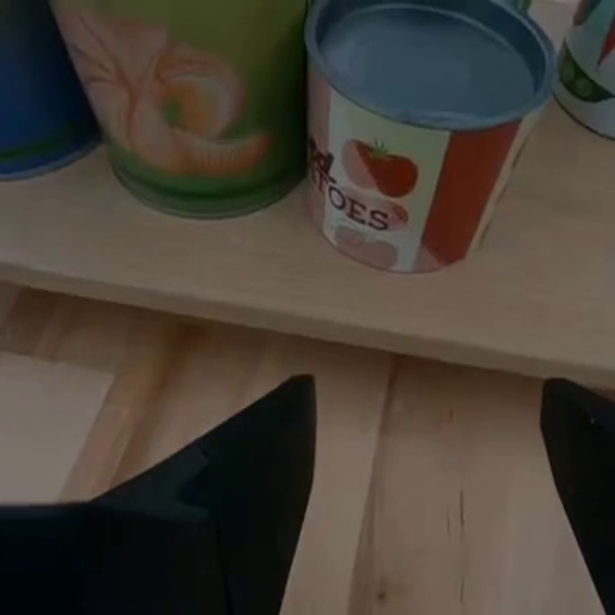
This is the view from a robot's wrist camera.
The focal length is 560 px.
If the hand keeps moving straight where it points, how far until the fingertips are level with the red-labelled can located at column 426, row 127? Roughly is fine. The approach depth from the fingertips to the red-labelled can located at column 426, row 127 is about 4 centimeters.
aligned with the red-labelled can located at column 426, row 127 within 2 centimeters? Yes or no? No.
